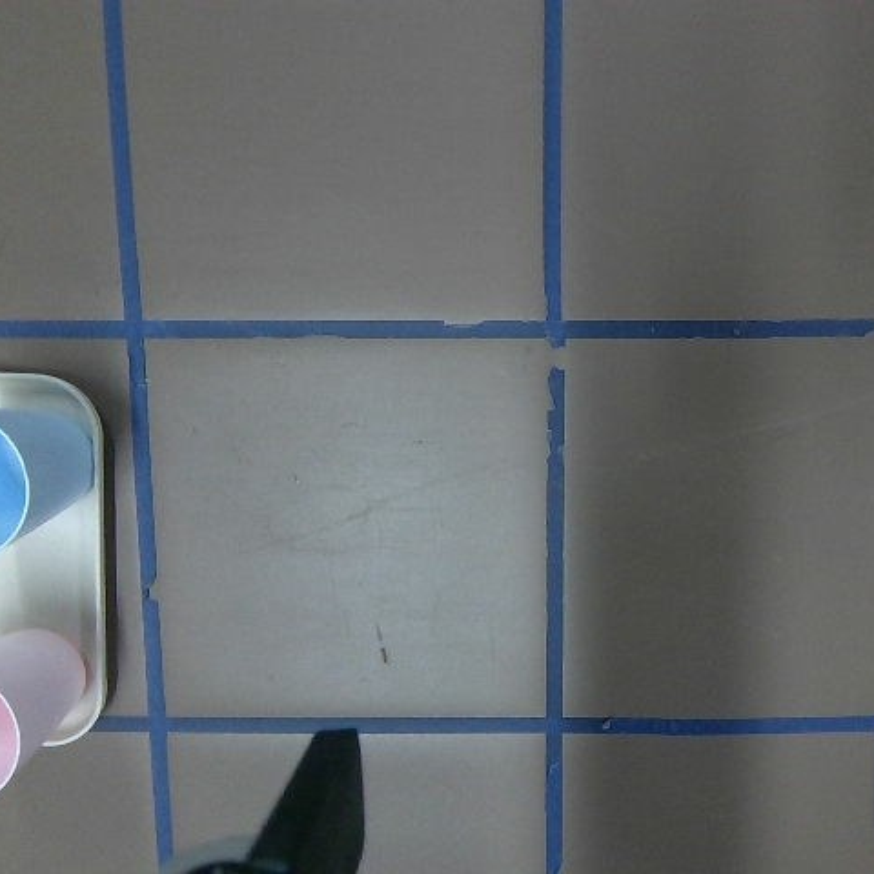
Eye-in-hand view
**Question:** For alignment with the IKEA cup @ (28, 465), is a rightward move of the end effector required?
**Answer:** No

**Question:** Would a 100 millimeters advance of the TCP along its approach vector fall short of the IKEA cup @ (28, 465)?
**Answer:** Yes

